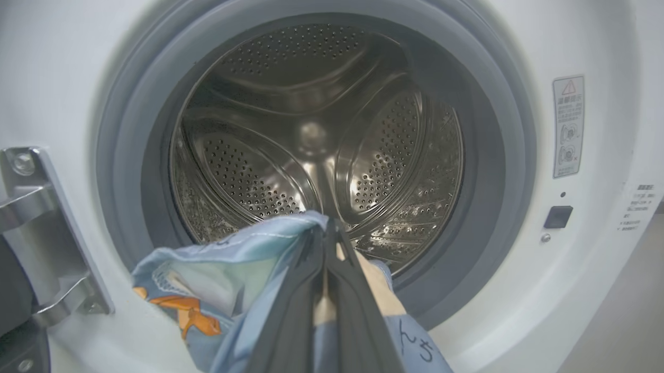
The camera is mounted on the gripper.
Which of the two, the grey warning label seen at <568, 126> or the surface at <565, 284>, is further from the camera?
The surface at <565, 284>.
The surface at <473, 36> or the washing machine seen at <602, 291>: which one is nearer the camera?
The surface at <473, 36>.
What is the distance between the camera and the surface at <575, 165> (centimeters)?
19.2 cm.
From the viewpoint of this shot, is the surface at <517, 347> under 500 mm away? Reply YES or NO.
YES.
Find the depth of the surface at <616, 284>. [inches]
9.6 in.
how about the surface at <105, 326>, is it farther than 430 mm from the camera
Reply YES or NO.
NO.
